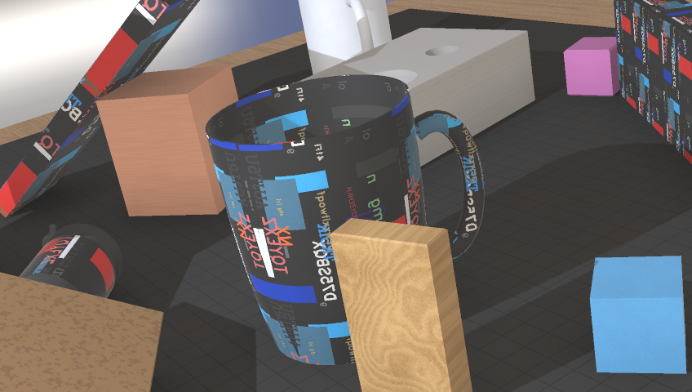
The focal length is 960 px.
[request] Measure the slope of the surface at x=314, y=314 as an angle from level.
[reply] around 83°
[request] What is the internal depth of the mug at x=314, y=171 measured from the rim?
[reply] around 4 inches
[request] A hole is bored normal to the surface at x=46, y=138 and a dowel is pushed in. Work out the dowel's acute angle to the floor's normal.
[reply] around 90°
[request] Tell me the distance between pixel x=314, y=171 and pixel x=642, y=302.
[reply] around 5 inches
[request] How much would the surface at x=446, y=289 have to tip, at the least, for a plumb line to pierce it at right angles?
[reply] around 90°
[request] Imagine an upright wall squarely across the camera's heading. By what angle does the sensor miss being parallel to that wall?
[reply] around 22°
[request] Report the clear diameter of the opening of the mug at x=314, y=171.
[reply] around 4 inches
